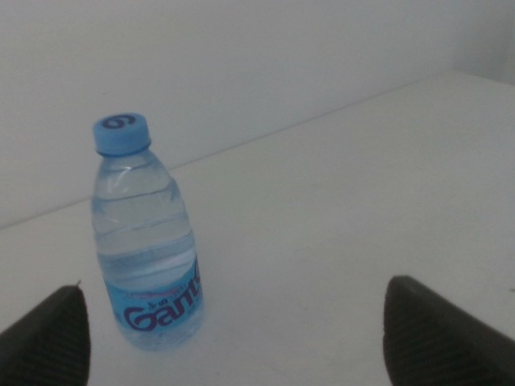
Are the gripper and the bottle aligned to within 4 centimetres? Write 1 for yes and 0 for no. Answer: 0
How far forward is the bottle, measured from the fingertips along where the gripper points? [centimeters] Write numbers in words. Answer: sixteen centimetres
